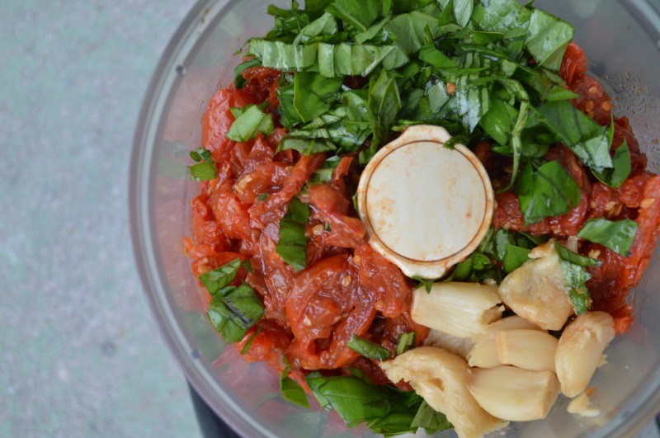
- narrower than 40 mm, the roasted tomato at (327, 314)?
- Yes.
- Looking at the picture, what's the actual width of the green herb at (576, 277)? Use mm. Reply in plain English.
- The green herb at (576, 277): about 10 mm.
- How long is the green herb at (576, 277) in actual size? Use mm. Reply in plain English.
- That's around 18 mm.
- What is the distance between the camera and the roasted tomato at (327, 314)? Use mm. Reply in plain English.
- About 231 mm from the camera.
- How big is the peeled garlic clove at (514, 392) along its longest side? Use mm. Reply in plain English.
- 22 mm end to end.
